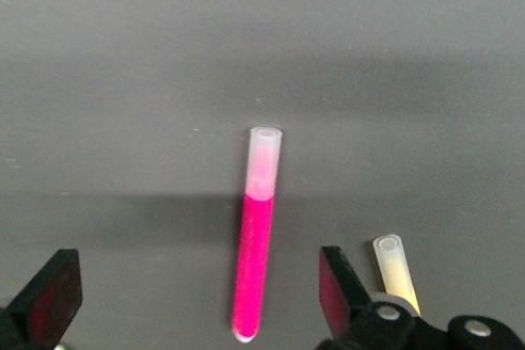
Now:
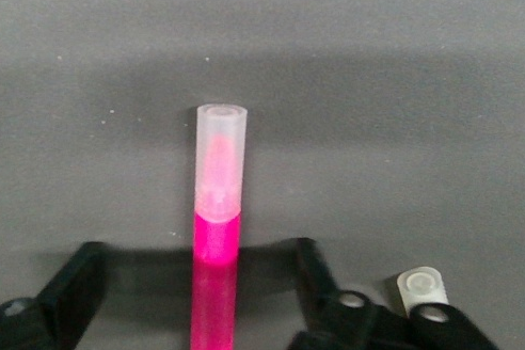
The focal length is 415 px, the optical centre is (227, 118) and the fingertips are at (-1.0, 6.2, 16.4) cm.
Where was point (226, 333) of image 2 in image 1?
[260, 282]
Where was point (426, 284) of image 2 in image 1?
[391, 244]
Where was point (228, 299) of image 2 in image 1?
[264, 249]
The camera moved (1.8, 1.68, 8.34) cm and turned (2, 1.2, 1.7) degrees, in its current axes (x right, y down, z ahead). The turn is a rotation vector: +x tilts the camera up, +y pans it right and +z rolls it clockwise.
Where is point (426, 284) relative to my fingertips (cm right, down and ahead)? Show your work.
In image 1: (391, 244)
Lens distortion: small
With the camera's turn undone = (391, 244) rotated by (-2, -1.2, -1.7) degrees = (387, 254)
Disparity in x = 387 − 426 = -39 px
Pixels from centre = 387 − 227 = 160 px
Depth = (focal length × move right − pixels from centre × move ahead) ÷ disparity = (415 × 1.8 − 160 × 8.34) ÷ (-39) = (747 − 1334.4) ÷ (-39) = -587.4 ÷ (-39) = 15.1 cm
Right of the camera = (x − centre x) × depth ÷ focal length = (426 − 227) × 15.1 ÷ 415 = 7.2 cm
Down from the camera = (y − centre y) × depth ÷ focal length = (284 − 118) × 15.1 ÷ 415 = 6.0 cm
From the fingertips = (right, down, depth) − fingertips = (7.2, 6.0, 15.1) − (-1.0, 6.2, 16.4) = (8.2, -0.2, -1.3) cm
Is that point where the fingertips would close? no
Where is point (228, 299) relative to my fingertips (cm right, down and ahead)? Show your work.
In image 1: (264, 249)
Lens distortion: small
With the camera's turn undone = (264, 249) rotated by (-2, -1.2, -1.7) degrees = (260, 264)
Disparity in y = 264 − 299 = -35 px
Pixels from centre = 264 − 118 = 146 px
Depth = (focal length × move down − pixels from centre × move ahead) ÷ disparity = (415 × 1.68 − 146 × 8.34) ÷ (-35) = (697.2 − 1217.64) ÷ (-35) = -520.44 ÷ (-35) = 14.9 cm
Right of the camera = (x − centre x) × depth ÷ focal length = (228 − 227) × 14.9 ÷ 415 = 0.0 cm
Down from the camera = (y − centre y) × depth ÷ focal length = (299 − 118) × 14.9 ÷ 415 = 6.5 cm
From the fingertips = (right, down, depth) − fingertips = (0.0, 6.5, 14.9) − (-1.0, 6.2, 16.4) = (1.0, 0.3, -1.5) cm
Is that point where the fingertips would close? yes
